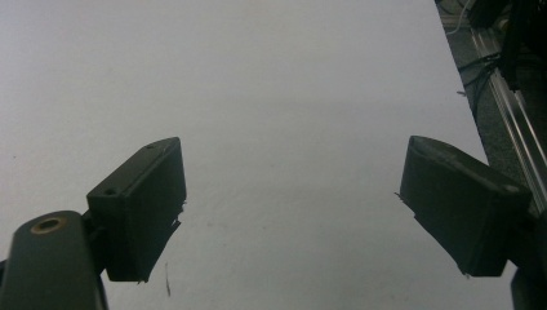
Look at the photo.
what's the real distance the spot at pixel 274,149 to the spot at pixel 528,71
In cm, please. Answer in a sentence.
Taking depth into account, the spot at pixel 274,149 and the spot at pixel 528,71 are 60.0 cm apart.
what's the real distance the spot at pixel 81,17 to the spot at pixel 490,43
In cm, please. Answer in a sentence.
Taking depth into account, the spot at pixel 81,17 and the spot at pixel 490,43 are 72.5 cm apart.
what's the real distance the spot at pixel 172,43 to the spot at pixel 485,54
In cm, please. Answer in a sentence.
Taking depth into account, the spot at pixel 172,43 and the spot at pixel 485,54 are 63.6 cm apart.
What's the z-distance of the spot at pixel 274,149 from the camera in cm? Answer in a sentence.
From where the picture was taken, the spot at pixel 274,149 is about 17.1 cm away.
